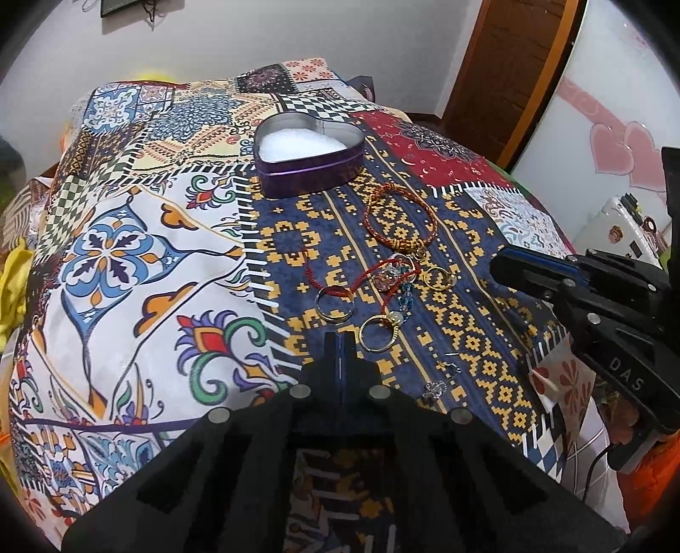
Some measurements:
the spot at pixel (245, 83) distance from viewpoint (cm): 54
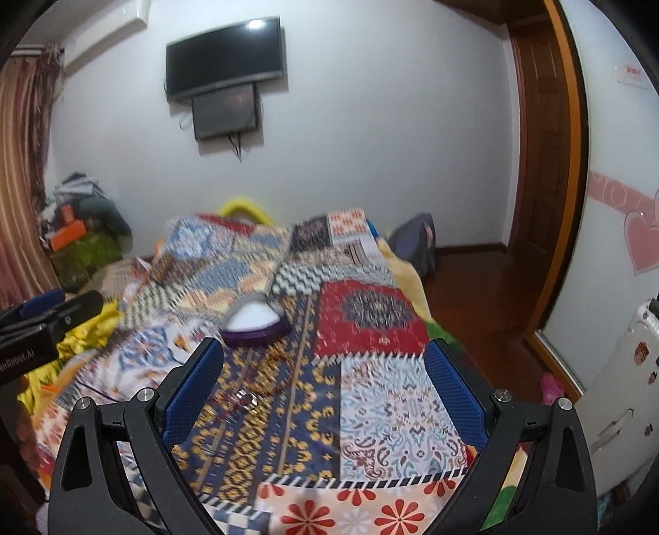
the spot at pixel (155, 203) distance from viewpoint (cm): 143
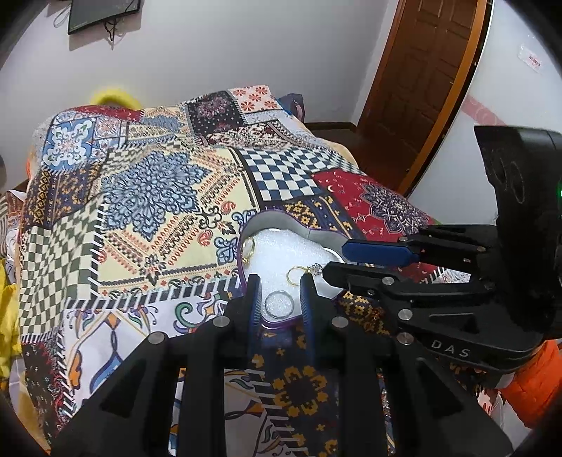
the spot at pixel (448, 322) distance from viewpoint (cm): 7
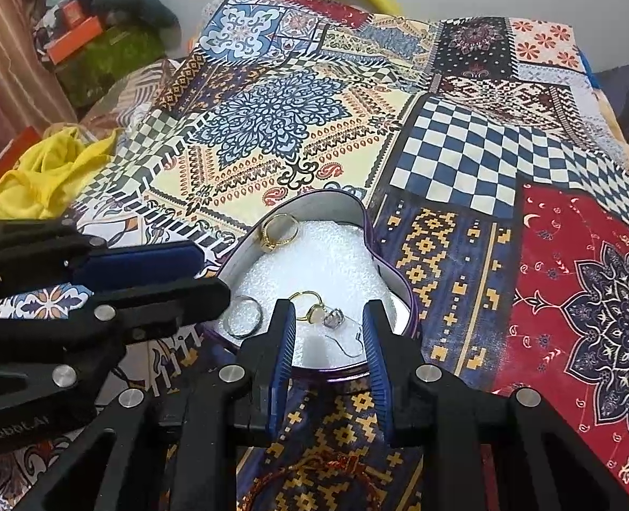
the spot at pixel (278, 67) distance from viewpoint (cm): 42
